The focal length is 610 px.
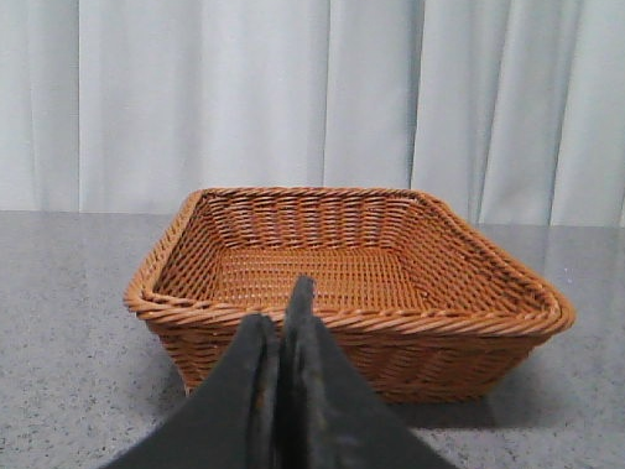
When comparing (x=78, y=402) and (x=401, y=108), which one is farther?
(x=401, y=108)

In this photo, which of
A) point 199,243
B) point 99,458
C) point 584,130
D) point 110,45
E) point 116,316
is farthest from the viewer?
point 584,130

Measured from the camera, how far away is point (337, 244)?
0.623 meters

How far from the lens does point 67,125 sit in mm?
753

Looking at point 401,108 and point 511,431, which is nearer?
point 511,431

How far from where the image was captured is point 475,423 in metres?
0.340

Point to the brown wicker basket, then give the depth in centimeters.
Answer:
[348,323], 30.1 centimeters

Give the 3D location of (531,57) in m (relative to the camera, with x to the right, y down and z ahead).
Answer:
(0.273, -0.222, 0.771)

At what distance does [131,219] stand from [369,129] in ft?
1.065

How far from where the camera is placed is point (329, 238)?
0.622m

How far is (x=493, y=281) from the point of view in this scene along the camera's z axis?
41.1cm

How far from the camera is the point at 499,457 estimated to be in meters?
0.311

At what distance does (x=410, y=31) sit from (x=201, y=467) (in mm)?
753

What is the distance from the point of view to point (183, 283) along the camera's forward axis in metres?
0.421

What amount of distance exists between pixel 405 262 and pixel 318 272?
84 millimetres

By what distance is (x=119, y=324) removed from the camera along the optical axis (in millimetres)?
443

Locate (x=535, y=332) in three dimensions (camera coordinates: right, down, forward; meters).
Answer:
(0.111, 0.049, 0.311)

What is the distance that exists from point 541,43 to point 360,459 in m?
0.798
